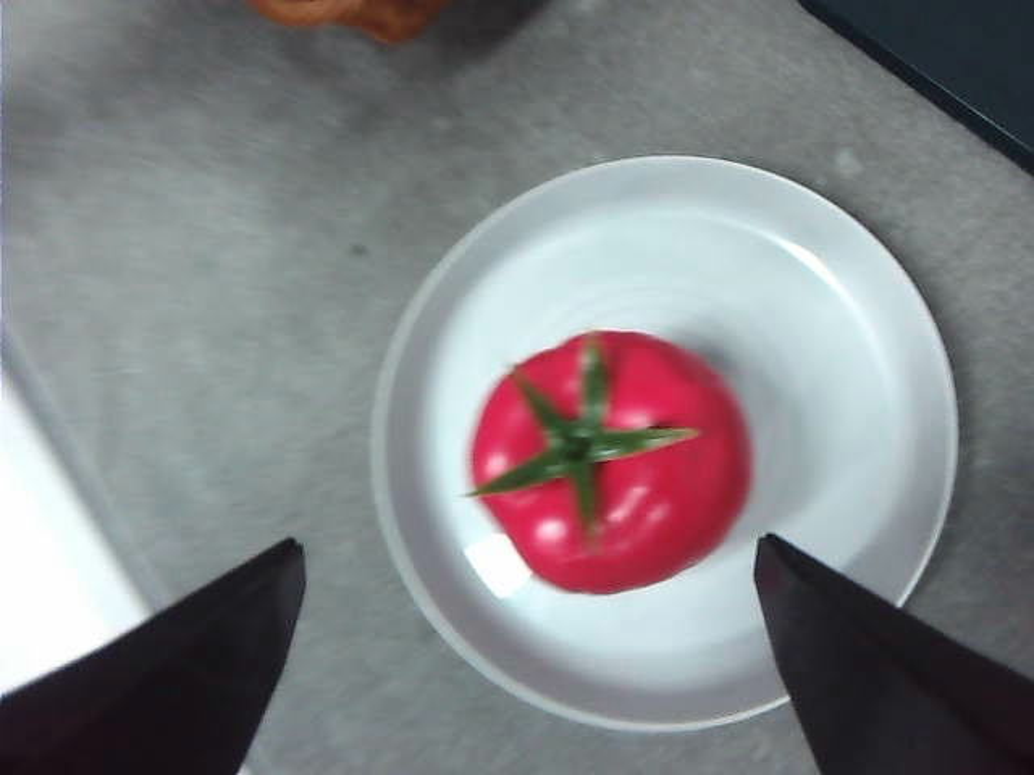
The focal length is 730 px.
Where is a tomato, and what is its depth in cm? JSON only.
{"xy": [611, 448], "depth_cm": 18.7}
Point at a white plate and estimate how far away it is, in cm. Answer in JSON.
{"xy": [716, 257], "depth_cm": 25.5}
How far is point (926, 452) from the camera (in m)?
0.22
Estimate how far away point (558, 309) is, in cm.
26.7
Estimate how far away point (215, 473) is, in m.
0.30
